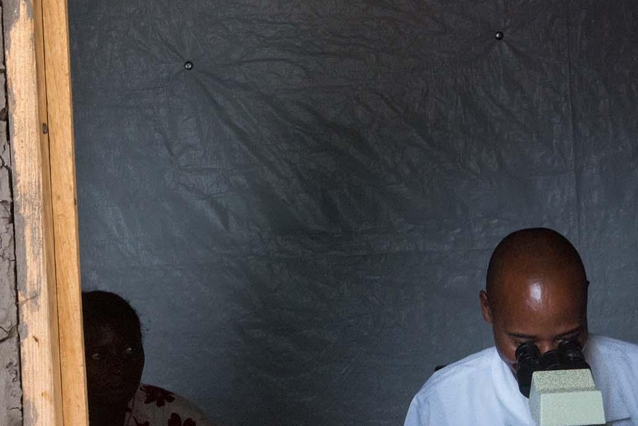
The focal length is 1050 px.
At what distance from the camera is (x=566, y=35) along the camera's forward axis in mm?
4331

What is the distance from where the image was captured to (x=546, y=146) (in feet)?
14.6

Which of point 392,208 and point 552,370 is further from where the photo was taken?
point 392,208

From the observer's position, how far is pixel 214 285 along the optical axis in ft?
15.2

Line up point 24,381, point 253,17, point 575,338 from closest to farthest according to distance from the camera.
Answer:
1. point 24,381
2. point 575,338
3. point 253,17

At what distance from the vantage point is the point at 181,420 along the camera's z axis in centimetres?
358

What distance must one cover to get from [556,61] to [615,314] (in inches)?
45.1

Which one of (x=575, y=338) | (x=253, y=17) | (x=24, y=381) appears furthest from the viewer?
(x=253, y=17)

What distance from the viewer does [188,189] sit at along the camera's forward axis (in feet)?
15.1

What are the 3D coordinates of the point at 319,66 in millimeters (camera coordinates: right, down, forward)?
(1, -616, 4389)

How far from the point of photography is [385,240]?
455cm

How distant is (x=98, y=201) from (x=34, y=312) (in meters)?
2.78

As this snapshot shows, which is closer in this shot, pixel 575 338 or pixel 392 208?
pixel 575 338

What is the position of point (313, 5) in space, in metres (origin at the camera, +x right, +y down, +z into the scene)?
(-0.02, -0.86, 4.35)

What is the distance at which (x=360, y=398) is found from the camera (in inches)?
185

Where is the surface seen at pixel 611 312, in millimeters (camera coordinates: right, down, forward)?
(1287, 438, 4561)

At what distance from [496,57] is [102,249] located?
6.20ft

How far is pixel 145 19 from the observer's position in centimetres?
445

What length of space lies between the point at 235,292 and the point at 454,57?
140 centimetres

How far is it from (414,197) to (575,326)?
180 centimetres

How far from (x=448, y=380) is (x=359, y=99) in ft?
5.44

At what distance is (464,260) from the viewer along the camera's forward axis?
4552 millimetres
